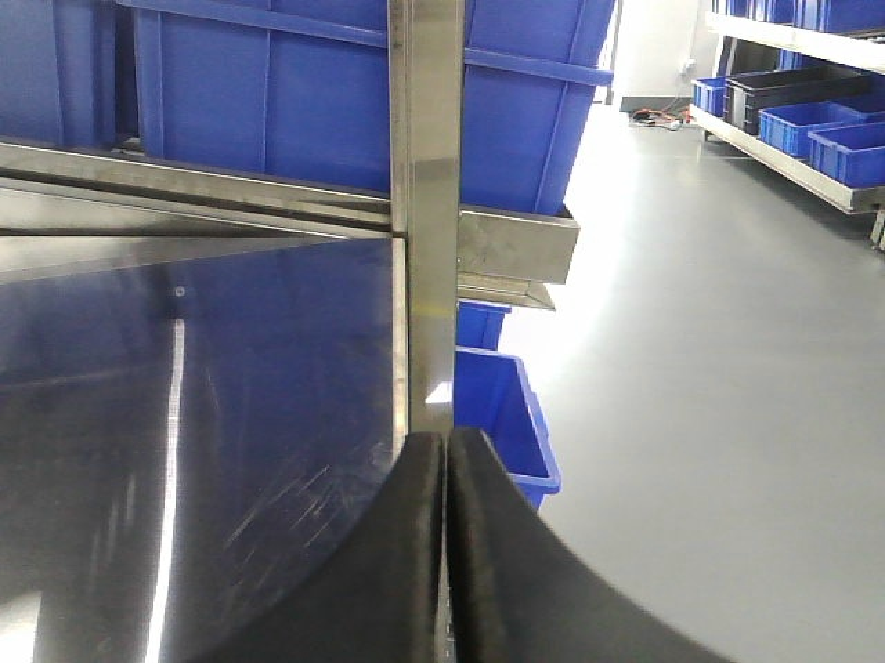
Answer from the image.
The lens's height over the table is 22.9 cm.
